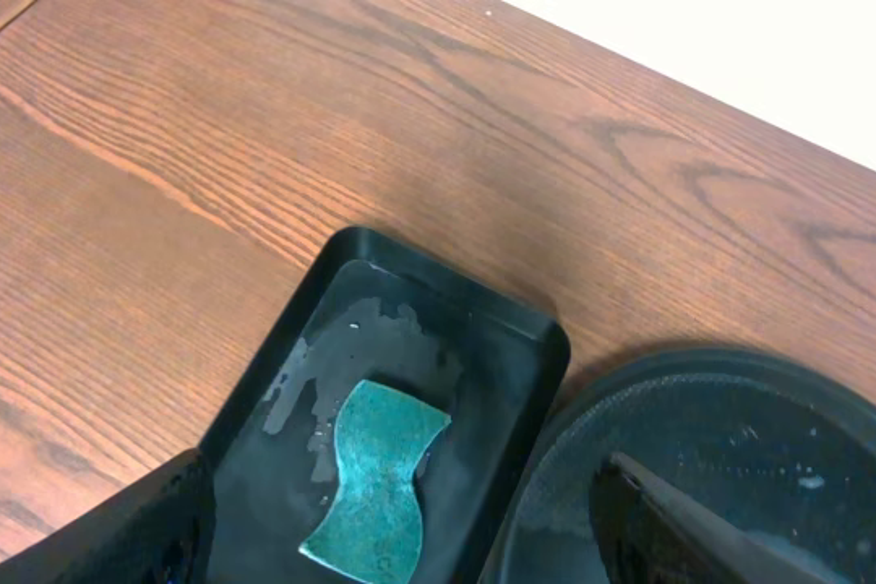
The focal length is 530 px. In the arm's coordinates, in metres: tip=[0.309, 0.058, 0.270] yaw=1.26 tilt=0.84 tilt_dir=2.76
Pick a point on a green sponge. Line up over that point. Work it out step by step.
Green sponge: at (377, 479)
Spot straight below the gripper: (366, 496)
Offset right in the picture ≈ 0.006 m
Offset up in the picture ≈ 0.011 m
Picture right, in the arm's axes = (cos(yaw), sin(yaw)) = (cos(1.26), sin(1.26)) = (0.306, 0.952)
Picture up, in the arm's axes = (-sin(yaw), cos(yaw)) = (-0.952, 0.306)
Move = offset right × picture right + offset up × picture up = 0.006 × (0.306, 0.952) + 0.011 × (-0.952, 0.306) = (-0.009, 0.009) m
Target = tip + move = (0.309, 0.058) + (-0.009, 0.009) = (0.300, 0.067) m
Distance to move = √((-0.009)² + 0.009²) = 0.013 m
Lined up before the move (within 0.02 m)? 0.013 < 0.02, so yes
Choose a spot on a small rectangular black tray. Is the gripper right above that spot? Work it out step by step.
Small rectangular black tray: at (515, 351)
Spot straight below the gripper: (366, 496)
Offset right in the picture ≈ 0.107 m
Offset up in the picture ≈ 0.104 m
Picture right, in the arm's axes = (cos(yaw), sin(yaw)) = (cos(1.26), sin(1.26)) = (0.306, 0.952)
Picture up, in the arm's axes = (-sin(yaw), cos(yaw)) = (-0.952, 0.306)
Move = offset right × picture right + offset up × picture up = 0.107 × (0.306, 0.952) + 0.104 × (-0.952, 0.306) = (-0.066, 0.134) m
Target = tip + move = (0.309, 0.058) + (-0.066, 0.134) = (0.243, 0.192) m
Distance to move = √((-0.066)² + 0.134²) = 0.149 m
Lined up (within 0.02 m)? 0.149 ≥ 0.02, so no
